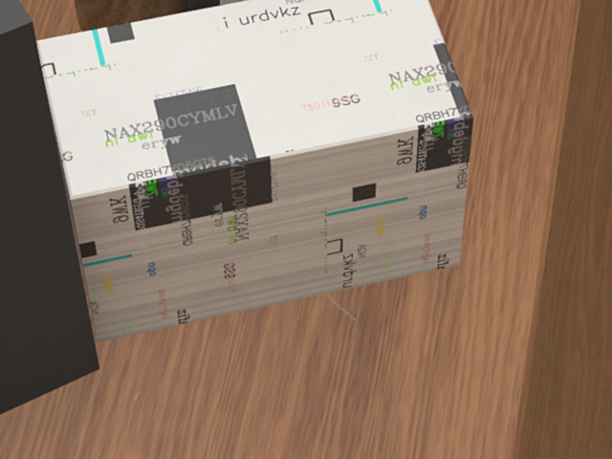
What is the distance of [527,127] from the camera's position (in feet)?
2.200

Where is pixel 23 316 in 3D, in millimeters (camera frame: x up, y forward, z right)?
(-26, 570, -86)

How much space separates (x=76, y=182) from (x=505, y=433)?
0.159 meters

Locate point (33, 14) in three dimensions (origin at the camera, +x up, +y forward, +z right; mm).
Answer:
(81, 705, -102)

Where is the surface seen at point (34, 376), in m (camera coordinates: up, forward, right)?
(-0.047, 0.598, -0.087)

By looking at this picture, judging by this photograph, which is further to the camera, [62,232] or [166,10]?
[166,10]

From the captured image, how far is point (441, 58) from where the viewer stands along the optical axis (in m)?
0.583

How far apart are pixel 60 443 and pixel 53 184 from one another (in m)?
0.107

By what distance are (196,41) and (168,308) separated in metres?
0.089

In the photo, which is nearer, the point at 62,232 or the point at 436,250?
the point at 62,232

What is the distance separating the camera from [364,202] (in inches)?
23.32

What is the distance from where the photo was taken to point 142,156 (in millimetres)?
562

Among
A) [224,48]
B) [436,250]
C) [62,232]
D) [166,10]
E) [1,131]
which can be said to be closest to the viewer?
[1,131]

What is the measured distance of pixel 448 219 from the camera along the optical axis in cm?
61.2

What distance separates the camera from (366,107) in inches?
22.54

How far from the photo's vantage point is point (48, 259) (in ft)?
1.820

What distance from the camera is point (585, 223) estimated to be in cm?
160.6

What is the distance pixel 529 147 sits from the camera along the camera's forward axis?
0.665 m

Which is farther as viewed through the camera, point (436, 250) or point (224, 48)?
point (436, 250)

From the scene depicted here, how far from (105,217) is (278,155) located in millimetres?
56

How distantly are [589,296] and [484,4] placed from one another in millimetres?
885

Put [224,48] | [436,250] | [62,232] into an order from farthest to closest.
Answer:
[436,250], [224,48], [62,232]
